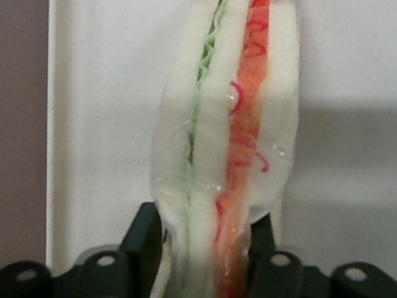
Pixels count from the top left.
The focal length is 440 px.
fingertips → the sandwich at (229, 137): 4.2 centimetres
